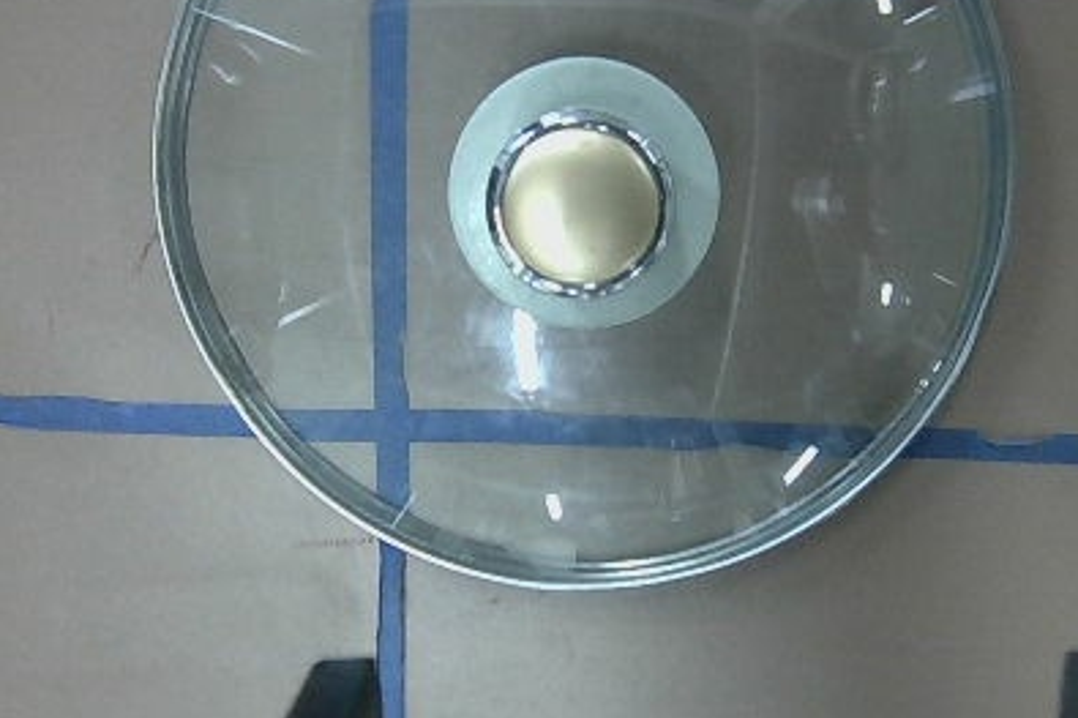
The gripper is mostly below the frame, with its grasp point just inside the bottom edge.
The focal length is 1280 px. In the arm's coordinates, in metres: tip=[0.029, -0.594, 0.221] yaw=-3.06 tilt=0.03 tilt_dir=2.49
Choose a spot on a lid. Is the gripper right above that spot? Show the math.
Lid: pixel (585, 107)
Where the gripper would land: (665, 352)
Offset right in the picture ≈ -0.019 m
Offset up in the picture ≈ 0.072 m
Picture right, in the arm's axes = (cos(yaw), sin(yaw)) = (cos(-3.06), sin(-3.06)) = (-0.997, -0.082)
Picture up, in the arm's axes = (-sin(yaw), cos(yaw)) = (0.082, -0.997)
Move = offset right · picture right + offset up · picture up = -0.019 · (-0.997, -0.082) + 0.072 · (0.082, -0.997) = (0.025, -0.070) m
Target = tip + move = (0.029, -0.594) + (0.025, -0.070) = (0.054, -0.664) m
Distance to move = √(0.025² + (-0.070)²) = 0.074 m
Lined up (within 0.02 m)? 0.074 ≥ 0.02, so no
